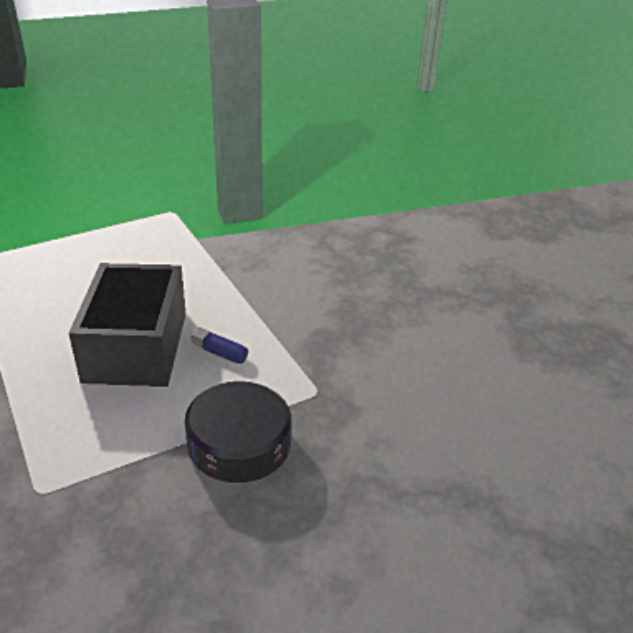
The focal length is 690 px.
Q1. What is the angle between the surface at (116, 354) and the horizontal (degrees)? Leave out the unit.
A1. 90

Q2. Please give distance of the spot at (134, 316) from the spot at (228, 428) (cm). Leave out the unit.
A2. 21.4

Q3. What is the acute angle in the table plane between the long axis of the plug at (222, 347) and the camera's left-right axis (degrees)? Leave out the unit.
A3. 29

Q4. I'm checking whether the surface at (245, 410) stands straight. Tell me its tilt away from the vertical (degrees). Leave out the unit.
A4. 90

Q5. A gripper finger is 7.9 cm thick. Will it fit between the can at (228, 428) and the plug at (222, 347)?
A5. no

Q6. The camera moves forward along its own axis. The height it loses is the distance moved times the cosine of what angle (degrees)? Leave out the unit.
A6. 52

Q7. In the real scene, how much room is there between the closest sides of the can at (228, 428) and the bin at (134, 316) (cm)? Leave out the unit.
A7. 5.2

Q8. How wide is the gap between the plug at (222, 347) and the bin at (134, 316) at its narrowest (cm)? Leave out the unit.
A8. 1.3

